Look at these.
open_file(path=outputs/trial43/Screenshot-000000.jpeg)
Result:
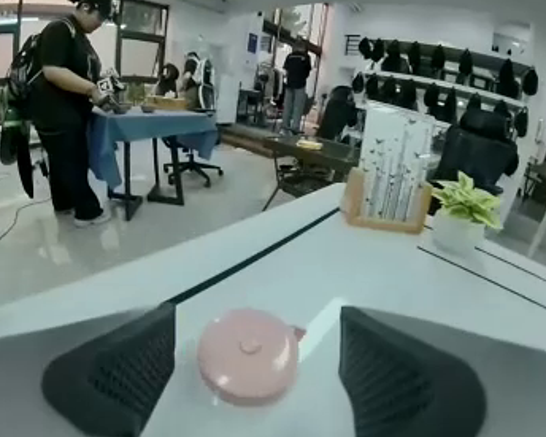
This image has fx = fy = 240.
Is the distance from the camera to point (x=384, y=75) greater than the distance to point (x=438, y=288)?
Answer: Yes.
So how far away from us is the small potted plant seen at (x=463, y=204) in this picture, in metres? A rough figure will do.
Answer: Roughly 0.2 m.
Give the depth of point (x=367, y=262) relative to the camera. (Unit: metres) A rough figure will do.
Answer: Roughly 0.2 m.
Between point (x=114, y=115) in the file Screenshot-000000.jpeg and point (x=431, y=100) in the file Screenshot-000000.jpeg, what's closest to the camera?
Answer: Point (x=114, y=115) in the file Screenshot-000000.jpeg.
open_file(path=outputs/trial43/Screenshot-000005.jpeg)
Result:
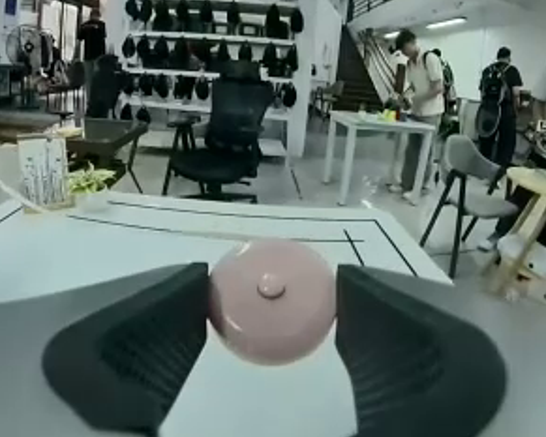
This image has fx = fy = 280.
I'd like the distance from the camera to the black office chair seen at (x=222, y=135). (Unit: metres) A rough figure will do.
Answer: Roughly 2.1 m.
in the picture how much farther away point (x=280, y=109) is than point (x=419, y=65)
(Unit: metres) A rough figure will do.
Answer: Roughly 1.1 m.
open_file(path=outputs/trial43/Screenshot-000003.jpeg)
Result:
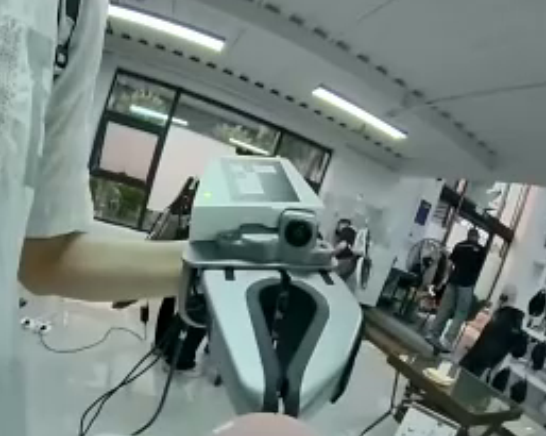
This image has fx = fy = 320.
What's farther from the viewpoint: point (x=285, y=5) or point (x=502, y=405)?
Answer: Point (x=285, y=5).
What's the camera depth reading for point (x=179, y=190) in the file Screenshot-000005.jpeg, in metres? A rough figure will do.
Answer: Roughly 2.4 m.
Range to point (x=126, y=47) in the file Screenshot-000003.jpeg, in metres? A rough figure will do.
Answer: Roughly 4.2 m.
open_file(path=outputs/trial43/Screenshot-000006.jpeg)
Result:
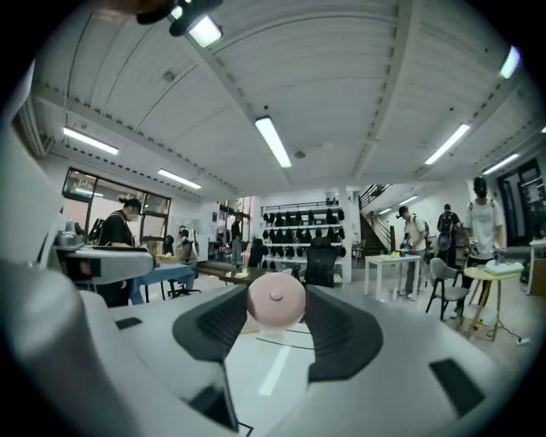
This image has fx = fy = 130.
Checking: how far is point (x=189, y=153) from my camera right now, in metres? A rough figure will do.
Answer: Roughly 2.3 m.
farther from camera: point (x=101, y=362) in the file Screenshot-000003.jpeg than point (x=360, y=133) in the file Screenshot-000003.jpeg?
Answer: No.
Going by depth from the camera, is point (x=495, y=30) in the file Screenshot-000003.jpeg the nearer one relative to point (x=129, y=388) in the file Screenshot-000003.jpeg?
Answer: No.
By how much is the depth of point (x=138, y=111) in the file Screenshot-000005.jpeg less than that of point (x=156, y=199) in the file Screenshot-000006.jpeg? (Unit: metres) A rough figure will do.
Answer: 0.6 m.
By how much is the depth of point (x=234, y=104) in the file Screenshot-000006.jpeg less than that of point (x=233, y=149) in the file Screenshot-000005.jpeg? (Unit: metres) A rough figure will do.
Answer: 1.0 m.
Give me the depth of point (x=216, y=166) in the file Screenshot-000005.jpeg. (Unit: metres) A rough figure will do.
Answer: Roughly 1.9 m.
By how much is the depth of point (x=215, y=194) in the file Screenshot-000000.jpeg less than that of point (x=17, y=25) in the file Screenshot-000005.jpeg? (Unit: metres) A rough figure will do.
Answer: 1.1 m.
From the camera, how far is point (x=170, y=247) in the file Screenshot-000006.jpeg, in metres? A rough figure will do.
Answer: Roughly 1.9 m.
